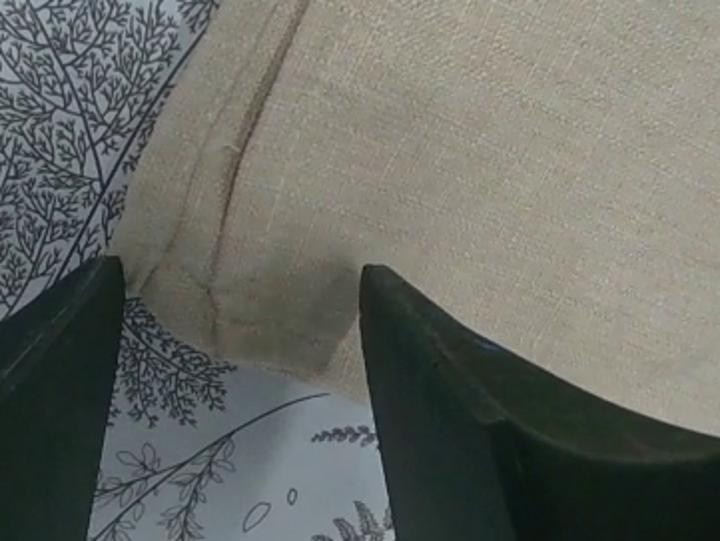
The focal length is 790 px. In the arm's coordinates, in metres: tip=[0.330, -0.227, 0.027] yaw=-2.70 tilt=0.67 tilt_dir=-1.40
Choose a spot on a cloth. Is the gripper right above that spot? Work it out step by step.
Cloth: at (547, 52)
Spot straight below the gripper: (232, 269)
Offset right in the picture ≈ 0.065 m
Offset up in the picture ≈ 0.042 m
Picture right, in the arm's axes = (cos(yaw), sin(yaw)) = (cos(-2.70), sin(-2.70)) = (-0.904, -0.427)
Picture up, in the arm's axes = (-sin(yaw), cos(yaw)) = (0.427, -0.904)
Move = offset right · picture right + offset up · picture up = 0.065 · (-0.904, -0.427) + 0.042 · (0.427, -0.904) = (-0.041, -0.066) m
Target = tip + move = (0.330, -0.227) + (-0.041, -0.066) = (0.289, -0.293) m
Length of the move = √((-0.041)² + (-0.066)²) = 0.078 m
Lined up (within 0.02 m)? 0.078 ≥ 0.02, so no
